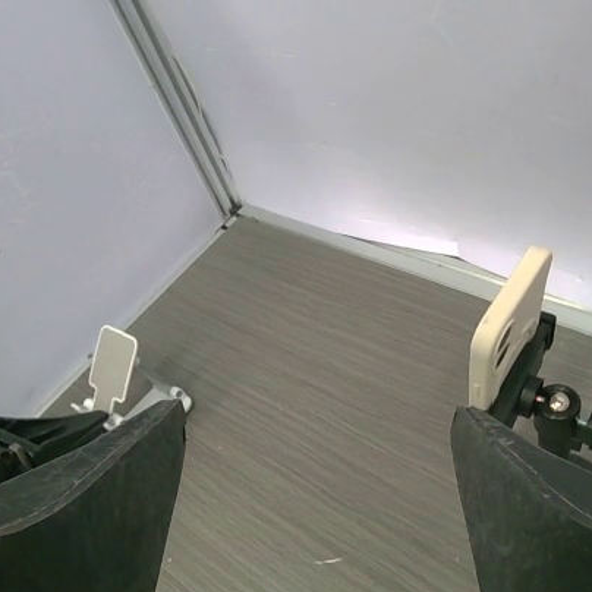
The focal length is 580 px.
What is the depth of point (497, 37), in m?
0.46
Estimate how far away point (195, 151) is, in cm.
81.9
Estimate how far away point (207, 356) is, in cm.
69.7
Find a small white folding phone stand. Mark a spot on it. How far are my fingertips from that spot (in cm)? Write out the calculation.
Where the fingertips would meet: at (315, 420), depth ≈ 14.9 cm
Small white folding phone stand: at (507, 326), depth ≈ 29.3 cm
Forward = object depth - fingertip depth = 29.3 - 14.9 = 14.4 cm
Right of the fingertips ≈ 9.5 cm
Down from the fingertips ≈ -3.1 cm
Distance = sqrt(forward^2 + right^2 + down^2) = sqrt(14.4^2 + 9.5^2 + (-3.1)^2) = 17.5 cm
